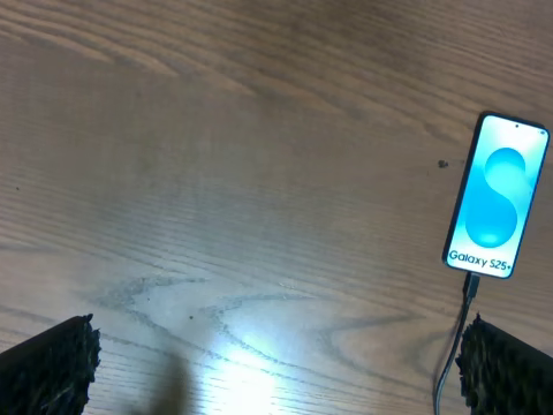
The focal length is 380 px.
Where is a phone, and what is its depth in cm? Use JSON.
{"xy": [507, 151], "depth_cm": 37.2}
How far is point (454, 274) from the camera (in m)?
0.39
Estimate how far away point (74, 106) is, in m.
0.34
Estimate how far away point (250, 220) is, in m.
0.36
